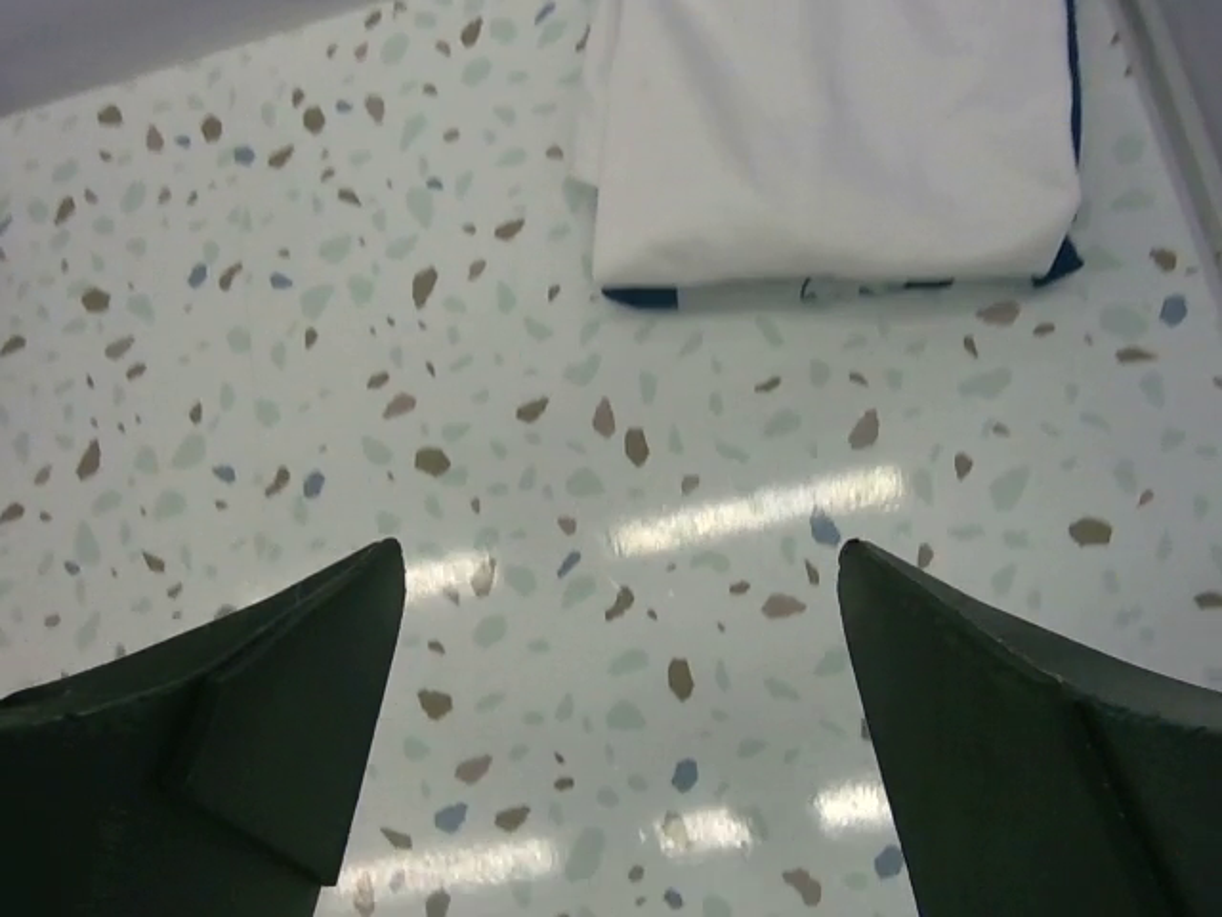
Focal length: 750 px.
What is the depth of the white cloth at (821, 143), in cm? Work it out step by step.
Real size ≈ 24.2 cm
Opposite edges: (575, 143), (1072, 143)
Size in pixels = 1072 − 575 = 497 px
Depth = focal length × real size ÷ size in pixels = 750 × 24.2 ÷ 497 = 36.5 cm
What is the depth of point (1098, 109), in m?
0.386
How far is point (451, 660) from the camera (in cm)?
39.1
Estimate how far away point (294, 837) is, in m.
0.100
